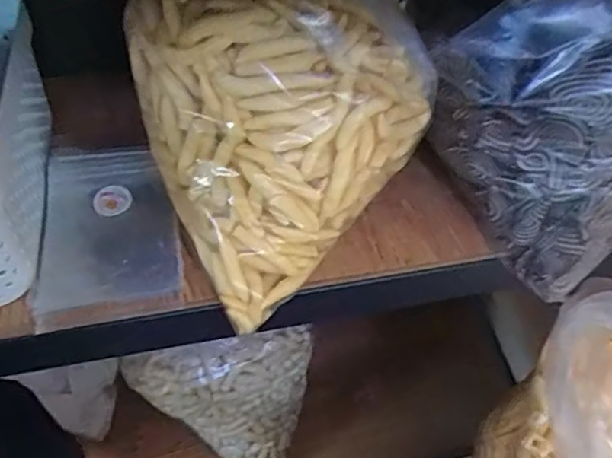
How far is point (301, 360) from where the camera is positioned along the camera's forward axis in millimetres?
756

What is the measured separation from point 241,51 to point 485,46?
0.558 ft

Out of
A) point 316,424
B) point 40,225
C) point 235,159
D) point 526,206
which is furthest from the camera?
point 316,424

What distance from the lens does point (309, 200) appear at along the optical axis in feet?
1.252

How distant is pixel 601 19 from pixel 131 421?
2.551ft

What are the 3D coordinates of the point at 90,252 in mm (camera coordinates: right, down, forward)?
(-165, 18, 436)

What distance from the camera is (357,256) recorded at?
450 millimetres

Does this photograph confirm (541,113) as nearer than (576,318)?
Yes

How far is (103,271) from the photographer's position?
0.421 m

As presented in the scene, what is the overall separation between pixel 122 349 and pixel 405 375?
0.607 meters

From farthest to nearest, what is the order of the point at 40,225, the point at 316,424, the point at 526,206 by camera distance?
the point at 316,424, the point at 40,225, the point at 526,206

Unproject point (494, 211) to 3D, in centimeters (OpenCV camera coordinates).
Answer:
(14.7, -1.3, 43.9)

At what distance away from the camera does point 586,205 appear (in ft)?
1.323

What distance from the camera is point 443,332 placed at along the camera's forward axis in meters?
0.982

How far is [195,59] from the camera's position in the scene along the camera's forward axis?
357 millimetres

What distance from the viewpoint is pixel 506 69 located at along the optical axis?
0.398 metres

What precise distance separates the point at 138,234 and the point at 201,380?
316 millimetres

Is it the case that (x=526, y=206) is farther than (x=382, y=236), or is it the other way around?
(x=382, y=236)

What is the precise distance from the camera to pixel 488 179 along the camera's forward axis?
0.430m

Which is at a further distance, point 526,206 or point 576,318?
point 576,318

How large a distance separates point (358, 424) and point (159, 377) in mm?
342

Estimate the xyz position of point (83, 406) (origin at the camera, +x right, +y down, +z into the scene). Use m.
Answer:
(-0.266, 0.213, 0.688)

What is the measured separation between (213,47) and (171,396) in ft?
1.627
